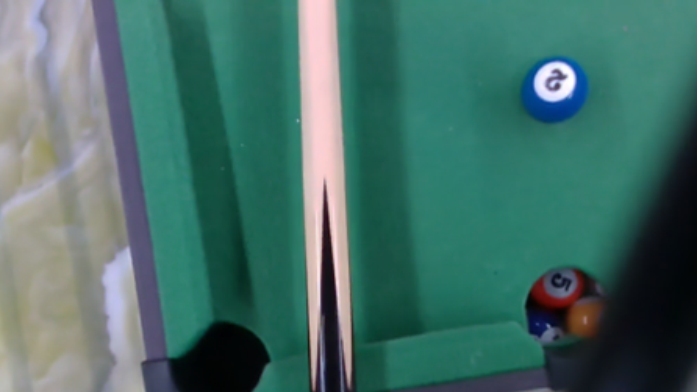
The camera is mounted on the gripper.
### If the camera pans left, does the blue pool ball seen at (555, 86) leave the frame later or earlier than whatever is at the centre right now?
earlier

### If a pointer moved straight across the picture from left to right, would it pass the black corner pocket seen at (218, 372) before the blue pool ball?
yes

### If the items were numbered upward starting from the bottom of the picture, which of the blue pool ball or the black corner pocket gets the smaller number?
the black corner pocket

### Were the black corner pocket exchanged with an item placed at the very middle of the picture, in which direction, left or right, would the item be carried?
left

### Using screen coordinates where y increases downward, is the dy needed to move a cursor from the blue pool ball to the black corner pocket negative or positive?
positive

